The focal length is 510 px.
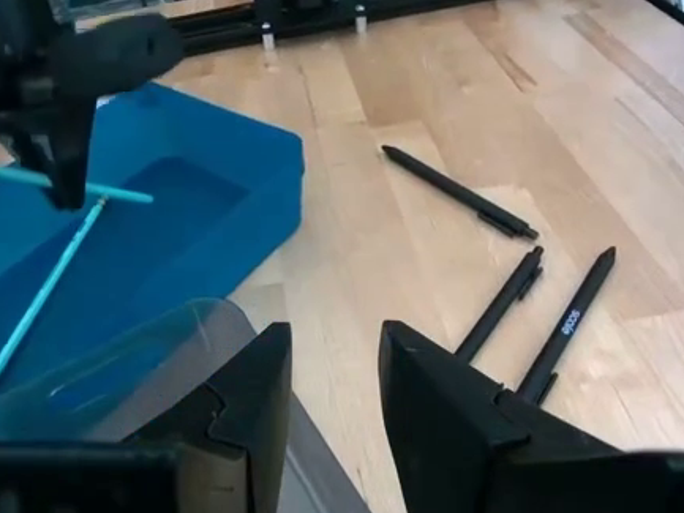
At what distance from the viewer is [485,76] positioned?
502 mm

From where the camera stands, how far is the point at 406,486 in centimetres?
8.8

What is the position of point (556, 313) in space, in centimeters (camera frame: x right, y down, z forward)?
(12.7, 3.4, 31.9)

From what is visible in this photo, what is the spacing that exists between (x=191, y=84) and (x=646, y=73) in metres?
0.438

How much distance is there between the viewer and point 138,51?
0.758 ft

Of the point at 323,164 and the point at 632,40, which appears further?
the point at 632,40

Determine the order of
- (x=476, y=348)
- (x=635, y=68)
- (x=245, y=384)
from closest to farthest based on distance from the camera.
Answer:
(x=245, y=384), (x=476, y=348), (x=635, y=68)

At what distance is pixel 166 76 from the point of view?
0.557m

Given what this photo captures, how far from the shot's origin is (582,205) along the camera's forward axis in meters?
0.378

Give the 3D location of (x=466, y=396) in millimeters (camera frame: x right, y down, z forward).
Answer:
(17, 19, 72)

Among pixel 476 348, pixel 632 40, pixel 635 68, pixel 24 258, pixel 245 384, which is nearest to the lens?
pixel 245 384

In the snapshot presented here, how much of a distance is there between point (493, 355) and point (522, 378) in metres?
0.019

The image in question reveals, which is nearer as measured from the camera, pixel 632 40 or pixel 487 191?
pixel 487 191

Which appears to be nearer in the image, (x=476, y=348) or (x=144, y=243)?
(x=476, y=348)

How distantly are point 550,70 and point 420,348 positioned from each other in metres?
0.487

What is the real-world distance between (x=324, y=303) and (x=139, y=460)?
30.2cm

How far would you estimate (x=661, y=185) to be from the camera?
15.23 inches

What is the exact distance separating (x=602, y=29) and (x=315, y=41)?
11.73 inches

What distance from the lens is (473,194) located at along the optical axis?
0.382 meters

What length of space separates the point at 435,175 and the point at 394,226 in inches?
2.24

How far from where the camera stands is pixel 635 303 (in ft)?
1.050

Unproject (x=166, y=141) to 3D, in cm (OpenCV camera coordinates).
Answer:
(-15.6, -10.2, 44.1)

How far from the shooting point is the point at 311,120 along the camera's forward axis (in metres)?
0.475
